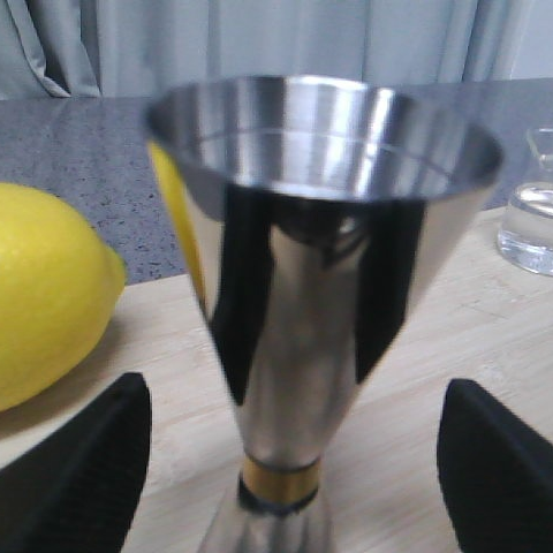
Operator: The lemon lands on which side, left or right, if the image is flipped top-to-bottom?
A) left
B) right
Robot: A
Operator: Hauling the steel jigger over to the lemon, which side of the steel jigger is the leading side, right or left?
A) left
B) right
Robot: A
